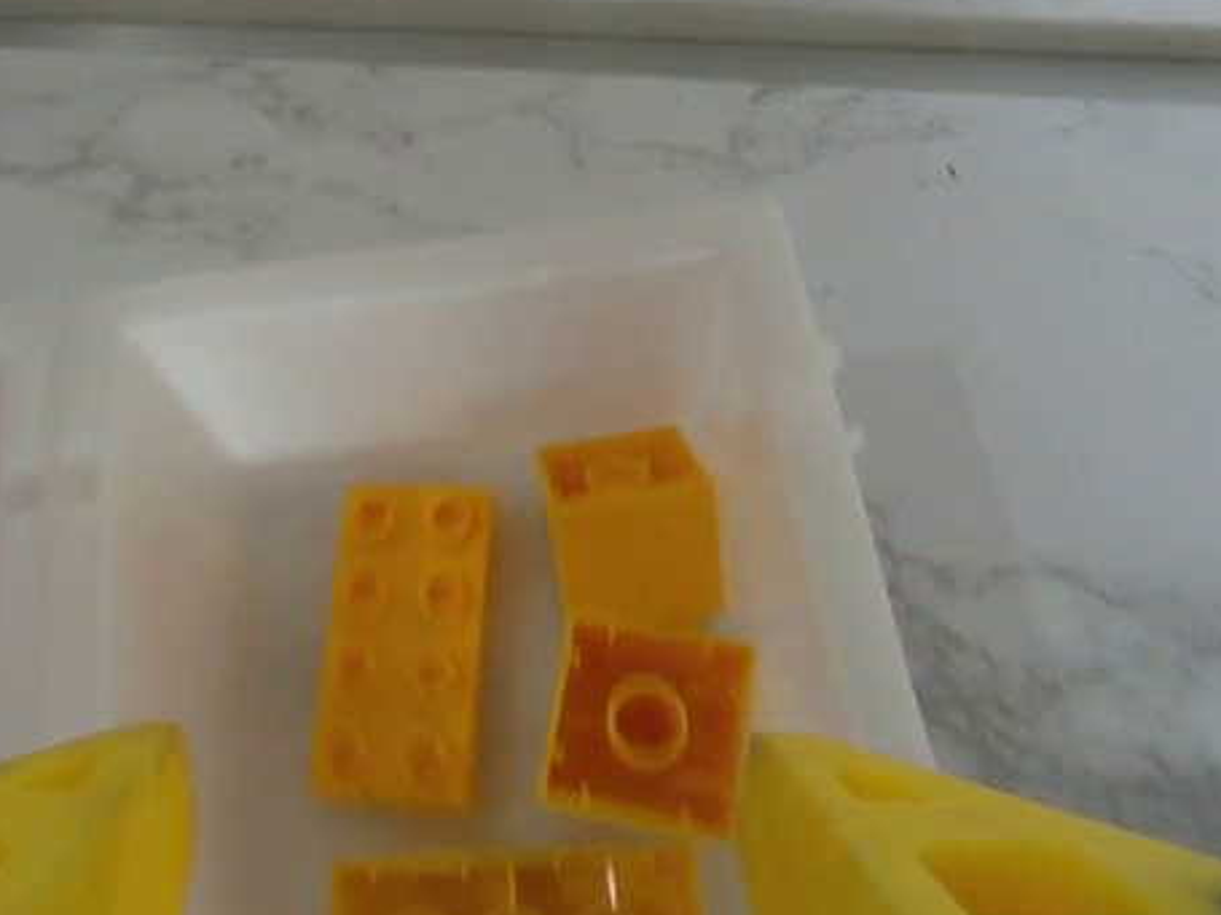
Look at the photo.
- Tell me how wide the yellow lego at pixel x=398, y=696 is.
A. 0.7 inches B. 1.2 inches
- B.
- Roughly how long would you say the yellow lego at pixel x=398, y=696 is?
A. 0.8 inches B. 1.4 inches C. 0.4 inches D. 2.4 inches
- D.
